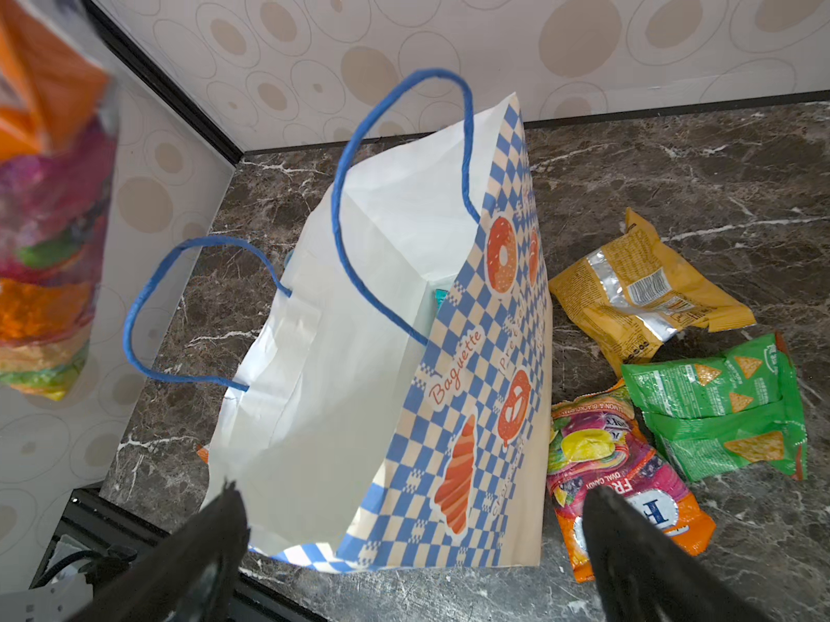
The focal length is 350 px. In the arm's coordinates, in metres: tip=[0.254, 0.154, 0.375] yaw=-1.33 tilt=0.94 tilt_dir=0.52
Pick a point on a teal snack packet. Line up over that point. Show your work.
Teal snack packet: pixel (713, 443)
Spot straight below the gripper: (498, 487)
Gap right in the picture ≈ 0.181 m
Gap up in the picture ≈ 0.031 m
Picture right, in the arm's axes = (cos(yaw), sin(yaw)) = (cos(-1.33), sin(-1.33)) = (0.238, -0.971)
Picture up, in the arm's axes = (-sin(yaw), cos(yaw)) = (0.971, 0.238)
Move = gap right * picture right + gap up * picture up = 0.181 * (0.238, -0.971) + 0.031 * (0.971, 0.238) = (0.073, -0.168) m
Target = tip + move = (0.254, 0.154) + (0.073, -0.168) = (0.327, -0.014) m
Length of the move = sqrt(0.073^2 + (-0.168)^2) = 0.183 m
Already lined up (within 0.02 m)? 0.183 >= 0.02, so no
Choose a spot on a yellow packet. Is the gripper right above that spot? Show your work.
Yellow packet: pixel (633, 294)
Spot straight below the gripper: (498, 487)
Gap right in the picture ≈ 0.147 m
Gap up in the picture ≈ 0.179 m
Picture right, in the arm's axes = (cos(yaw), sin(yaw)) = (cos(-1.33), sin(-1.33)) = (0.238, -0.971)
Picture up, in the arm's axes = (-sin(yaw), cos(yaw)) = (0.971, 0.238)
Move = gap right * picture right + gap up * picture up = 0.147 * (0.238, -0.971) + 0.179 * (0.971, 0.238) = (0.209, -0.100) m
Target = tip + move = (0.254, 0.154) + (0.209, -0.100) = (0.463, 0.054) m
Length of the move = sqrt(0.209^2 + (-0.100)^2) = 0.232 m
Lined up (within 0.02 m)? 0.232 >= 0.02, so no
